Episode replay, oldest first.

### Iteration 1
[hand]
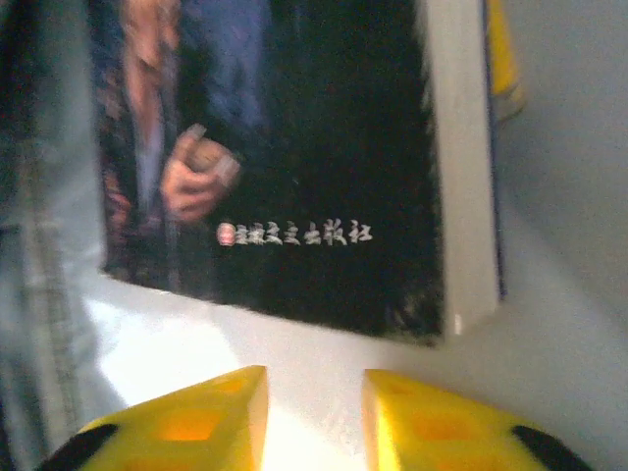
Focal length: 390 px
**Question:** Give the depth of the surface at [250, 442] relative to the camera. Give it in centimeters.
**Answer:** ~7.3 centimeters

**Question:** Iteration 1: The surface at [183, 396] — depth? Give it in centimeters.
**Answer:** ~7.4 centimeters


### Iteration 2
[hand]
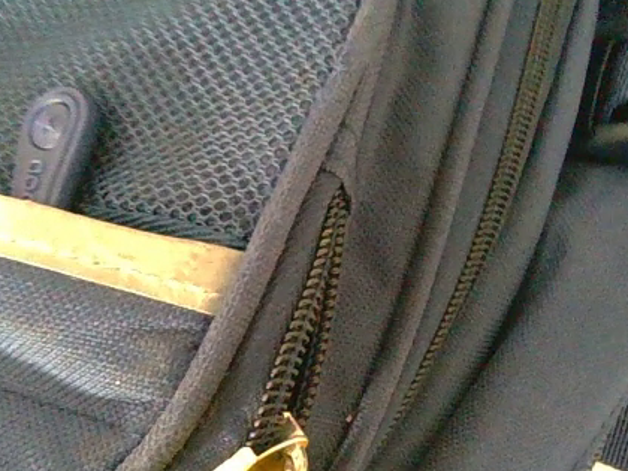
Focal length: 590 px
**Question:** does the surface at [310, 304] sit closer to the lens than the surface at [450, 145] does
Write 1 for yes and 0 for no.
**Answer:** 1

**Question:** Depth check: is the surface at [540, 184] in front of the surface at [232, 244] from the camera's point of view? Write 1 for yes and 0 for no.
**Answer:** 0

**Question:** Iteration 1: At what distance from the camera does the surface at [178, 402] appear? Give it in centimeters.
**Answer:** ~7.2 centimeters

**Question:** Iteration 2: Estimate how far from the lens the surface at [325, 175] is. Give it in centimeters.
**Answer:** ~8.1 centimeters

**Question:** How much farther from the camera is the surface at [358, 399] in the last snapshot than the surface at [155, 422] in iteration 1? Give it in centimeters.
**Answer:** 3.0 centimeters

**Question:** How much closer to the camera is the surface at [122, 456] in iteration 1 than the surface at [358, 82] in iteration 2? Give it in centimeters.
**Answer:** 2.7 centimeters

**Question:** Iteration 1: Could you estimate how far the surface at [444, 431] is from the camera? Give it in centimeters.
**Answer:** ~6.6 centimeters

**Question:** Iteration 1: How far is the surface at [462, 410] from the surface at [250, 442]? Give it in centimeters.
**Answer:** ~4.0 centimeters

